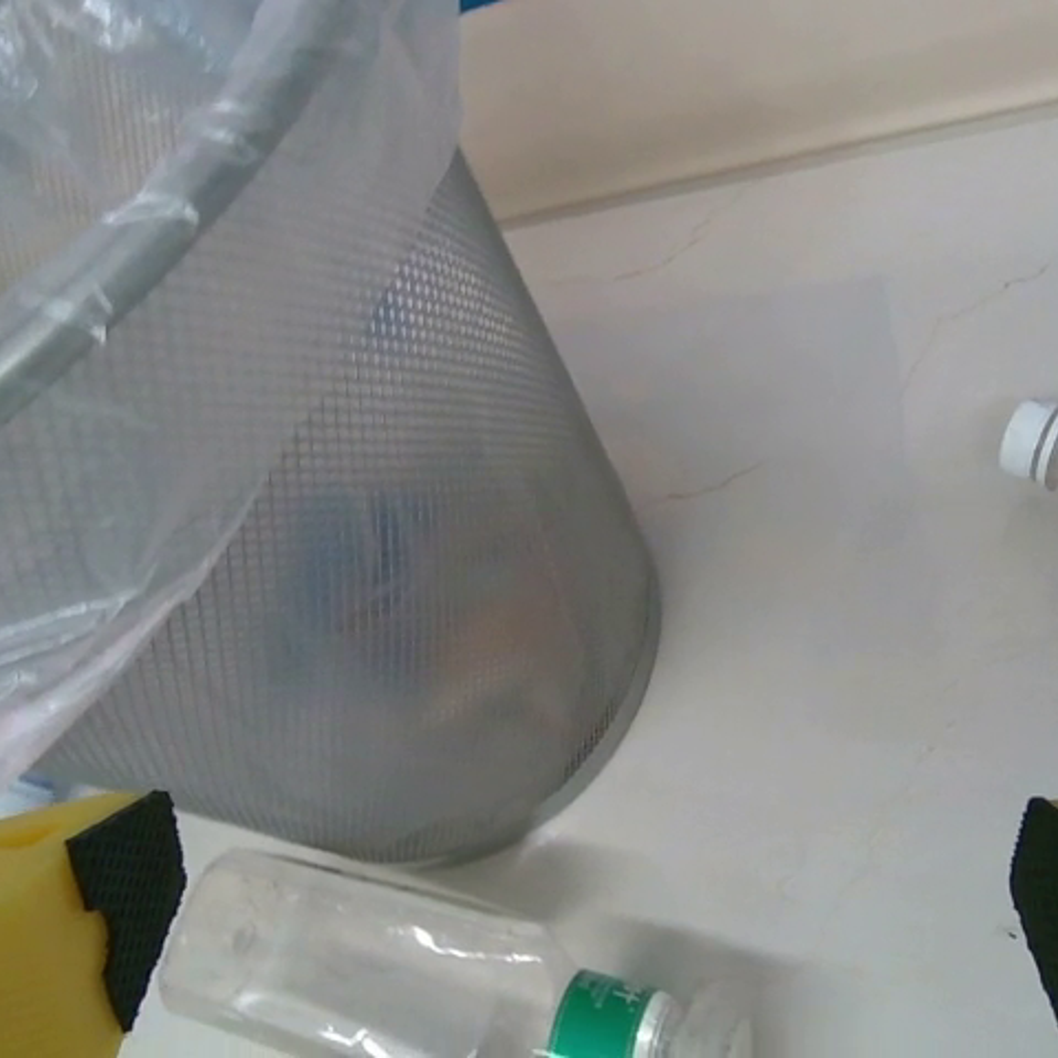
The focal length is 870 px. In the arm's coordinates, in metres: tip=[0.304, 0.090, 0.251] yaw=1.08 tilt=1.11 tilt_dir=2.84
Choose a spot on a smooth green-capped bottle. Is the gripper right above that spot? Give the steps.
Smooth green-capped bottle: at (439, 975)
Where the gripper would land: (855, 1029)
Error right in the picture ≈ -0.125 m
Error up in the picture ≈ 0.014 m
Picture right, in the arm's axes = (cos(yaw), sin(yaw)) = (cos(1.08), sin(1.08)) = (0.471, 0.882)
Picture up, in the arm's axes = (-sin(yaw), cos(yaw)) = (-0.882, 0.471)
Move = error right * picture right + error up * picture up = -0.125 * (0.471, 0.882) + 0.014 * (-0.882, 0.471) = (-0.071, -0.104) m
New position = tip + move = (0.304, 0.090) + (-0.071, -0.104) = (0.233, -0.014) m
Length of the move = sqrt((-0.071)^2 + (-0.104)^2) = 0.126 m
Lined up (within 0.02 m)? 0.126 >= 0.02, so no
